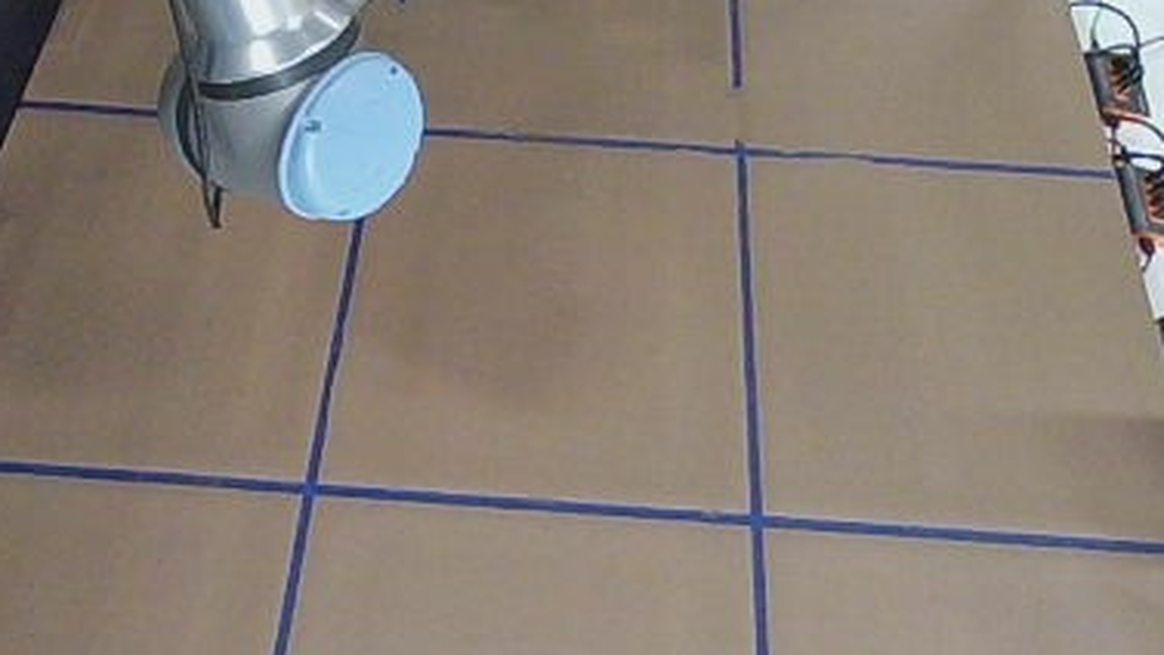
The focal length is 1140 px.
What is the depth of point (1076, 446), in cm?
104.4
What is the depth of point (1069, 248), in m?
1.163
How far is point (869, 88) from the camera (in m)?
1.288
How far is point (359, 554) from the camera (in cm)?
98.7
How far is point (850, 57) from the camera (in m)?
1.311
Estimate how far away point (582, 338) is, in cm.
110.6
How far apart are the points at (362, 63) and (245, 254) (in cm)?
47.8
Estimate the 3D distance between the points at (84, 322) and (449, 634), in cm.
46.9
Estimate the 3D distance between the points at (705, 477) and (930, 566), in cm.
20.2
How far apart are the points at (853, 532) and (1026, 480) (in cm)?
17.1
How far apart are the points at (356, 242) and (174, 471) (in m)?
0.281
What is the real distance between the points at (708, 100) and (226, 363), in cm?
58.6
